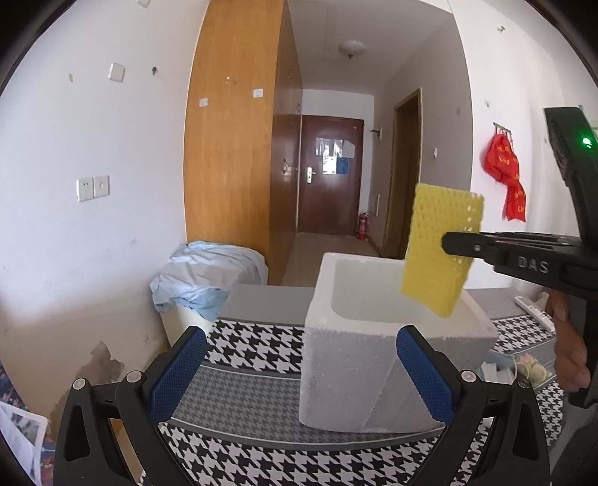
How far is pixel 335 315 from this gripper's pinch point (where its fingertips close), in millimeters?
55

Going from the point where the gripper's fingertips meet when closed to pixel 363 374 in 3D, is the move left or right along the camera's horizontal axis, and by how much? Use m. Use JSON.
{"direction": "right", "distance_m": 0.052}

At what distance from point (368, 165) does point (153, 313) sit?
365.4cm

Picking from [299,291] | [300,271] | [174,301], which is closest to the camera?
[299,291]

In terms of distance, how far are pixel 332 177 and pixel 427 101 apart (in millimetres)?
2240

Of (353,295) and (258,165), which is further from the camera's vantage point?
(258,165)

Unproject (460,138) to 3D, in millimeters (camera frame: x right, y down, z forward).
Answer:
(1104, -843, 1137)

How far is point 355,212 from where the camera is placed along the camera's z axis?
3813 mm

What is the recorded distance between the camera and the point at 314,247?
325.0 cm

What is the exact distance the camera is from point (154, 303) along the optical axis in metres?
0.993

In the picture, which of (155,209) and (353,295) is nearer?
(353,295)

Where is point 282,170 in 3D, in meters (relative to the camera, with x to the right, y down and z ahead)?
(-0.147, -0.735, 1.782)

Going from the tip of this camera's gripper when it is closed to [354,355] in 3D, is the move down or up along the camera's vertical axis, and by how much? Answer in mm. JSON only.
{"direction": "down", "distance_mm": 39}

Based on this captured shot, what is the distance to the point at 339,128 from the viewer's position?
10.878 feet

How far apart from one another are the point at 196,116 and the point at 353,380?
1.581 metres

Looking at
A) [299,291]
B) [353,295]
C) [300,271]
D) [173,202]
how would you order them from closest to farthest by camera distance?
[353,295], [299,291], [173,202], [300,271]

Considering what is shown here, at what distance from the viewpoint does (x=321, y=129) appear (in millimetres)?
3345

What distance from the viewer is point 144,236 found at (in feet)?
3.238

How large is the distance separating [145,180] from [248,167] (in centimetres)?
60.9

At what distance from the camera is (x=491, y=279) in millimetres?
1321

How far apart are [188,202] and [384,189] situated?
96.91 inches

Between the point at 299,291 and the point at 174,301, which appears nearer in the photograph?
the point at 299,291

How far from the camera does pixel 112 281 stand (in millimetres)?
763

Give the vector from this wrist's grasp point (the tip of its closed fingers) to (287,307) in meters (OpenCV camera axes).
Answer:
(-0.027, 0.066, 0.348)

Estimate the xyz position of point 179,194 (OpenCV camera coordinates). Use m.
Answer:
(-0.772, -0.417, 1.286)

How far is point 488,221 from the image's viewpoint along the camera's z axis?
3.863 ft

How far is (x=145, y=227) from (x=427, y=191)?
48.37 inches
